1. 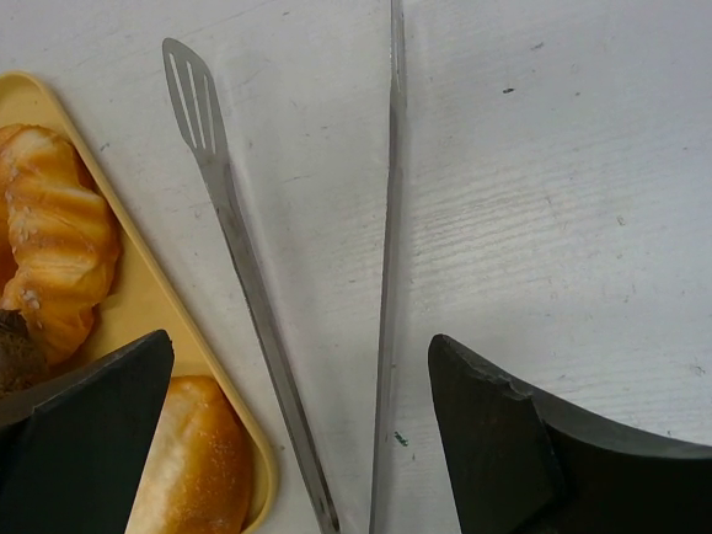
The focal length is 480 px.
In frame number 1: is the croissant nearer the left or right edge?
Left
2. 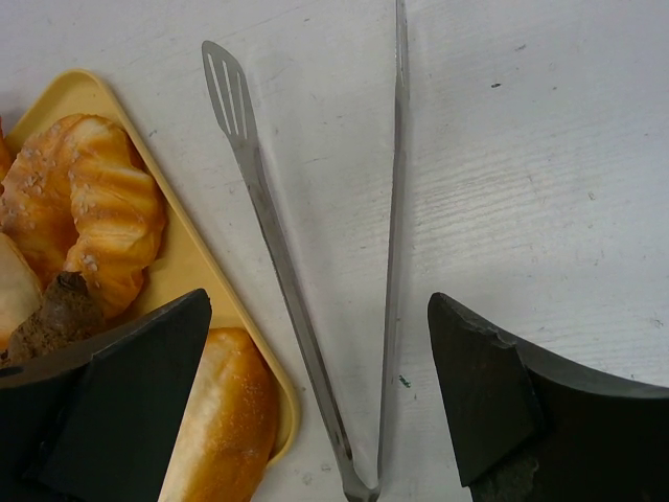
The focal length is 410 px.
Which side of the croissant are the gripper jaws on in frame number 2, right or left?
Right
